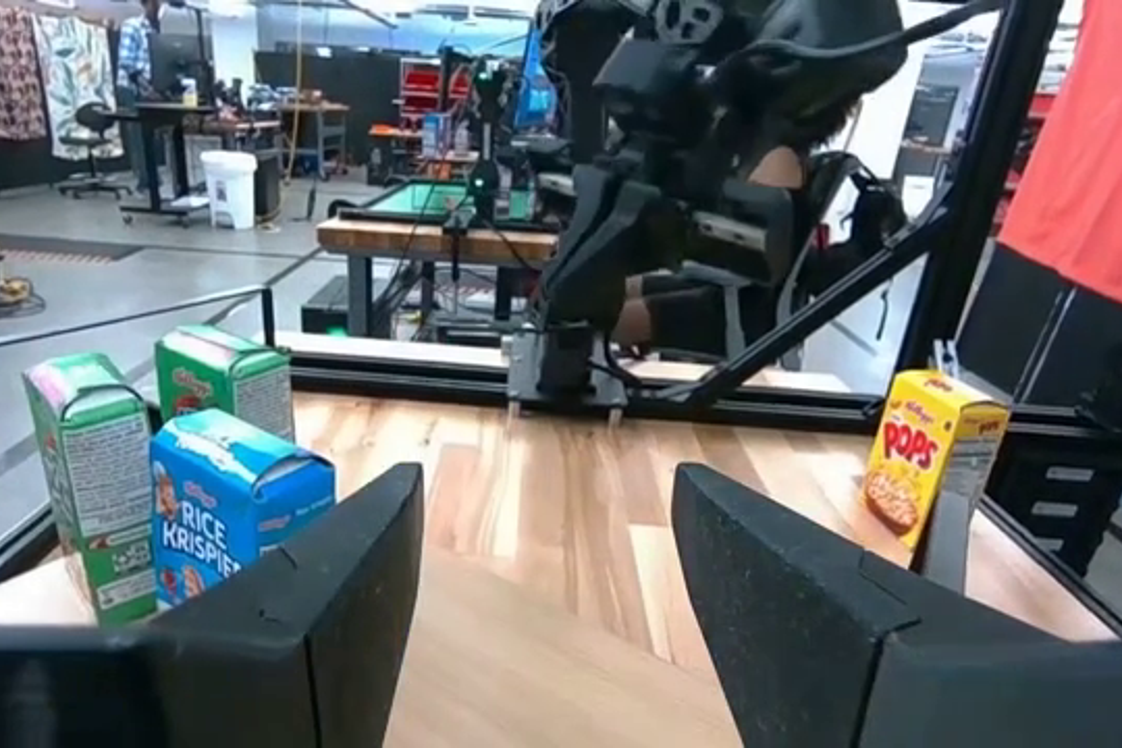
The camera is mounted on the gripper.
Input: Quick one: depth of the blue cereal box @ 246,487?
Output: Around 25.4 centimeters.
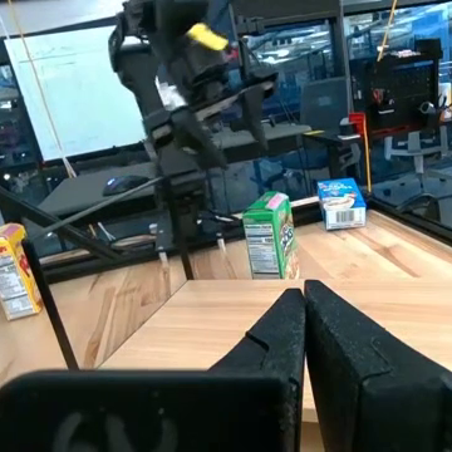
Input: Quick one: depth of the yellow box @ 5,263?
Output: Around 56.1 centimeters.
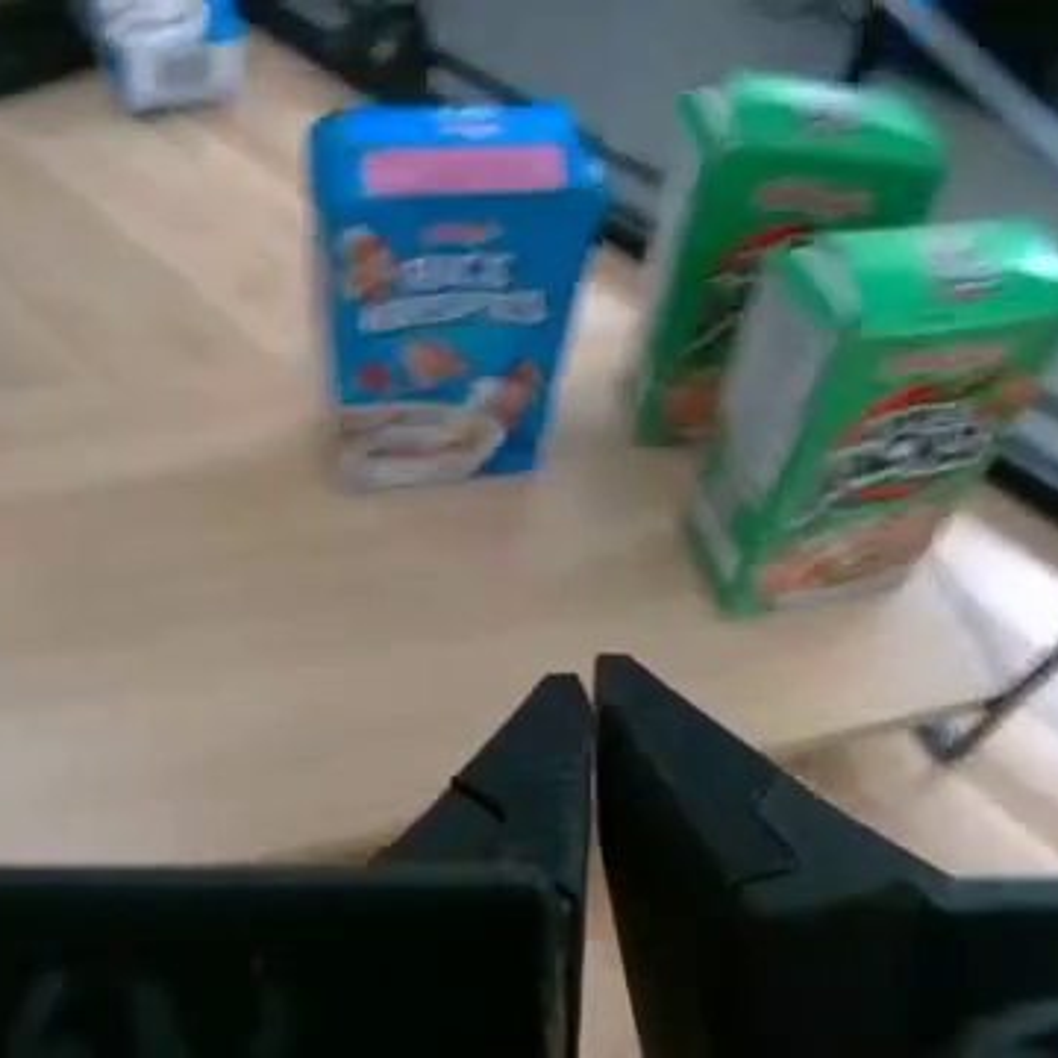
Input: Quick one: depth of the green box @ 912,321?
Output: Around 23.0 centimeters.
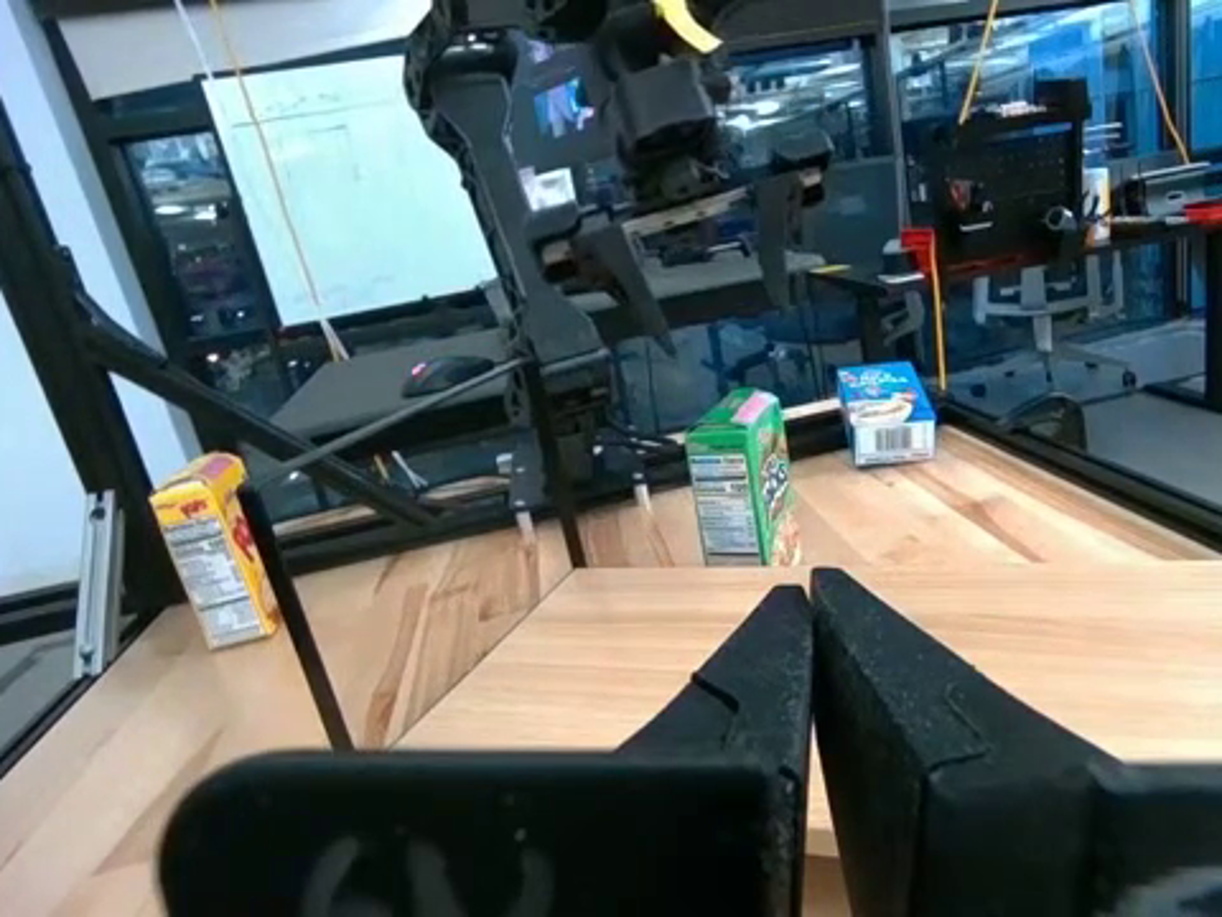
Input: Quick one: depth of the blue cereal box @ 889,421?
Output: Around 71.1 centimeters.
